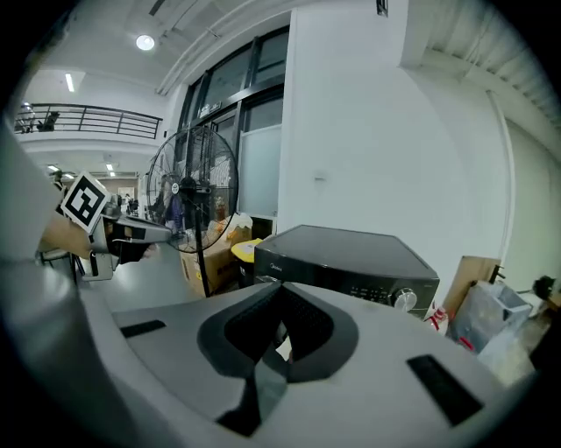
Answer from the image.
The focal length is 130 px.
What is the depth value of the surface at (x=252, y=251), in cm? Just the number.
107.2
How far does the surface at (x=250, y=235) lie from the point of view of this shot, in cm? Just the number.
156.5
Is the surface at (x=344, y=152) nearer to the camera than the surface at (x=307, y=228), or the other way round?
surface at (x=307, y=228)
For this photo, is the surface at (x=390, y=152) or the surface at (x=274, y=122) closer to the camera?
surface at (x=390, y=152)
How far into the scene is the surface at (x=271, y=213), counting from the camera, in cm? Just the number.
167.0
